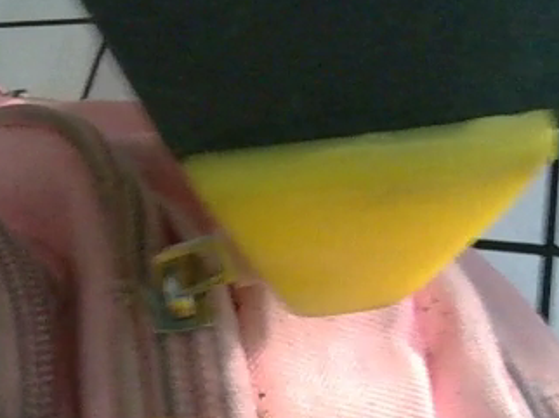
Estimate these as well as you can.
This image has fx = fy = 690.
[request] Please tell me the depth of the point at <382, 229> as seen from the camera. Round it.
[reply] 3 inches
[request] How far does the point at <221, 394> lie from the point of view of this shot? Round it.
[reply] 4 inches
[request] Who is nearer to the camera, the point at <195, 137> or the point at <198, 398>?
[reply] the point at <195, 137>
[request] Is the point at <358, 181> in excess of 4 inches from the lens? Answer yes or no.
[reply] no
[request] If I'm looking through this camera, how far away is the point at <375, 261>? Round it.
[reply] 3 inches
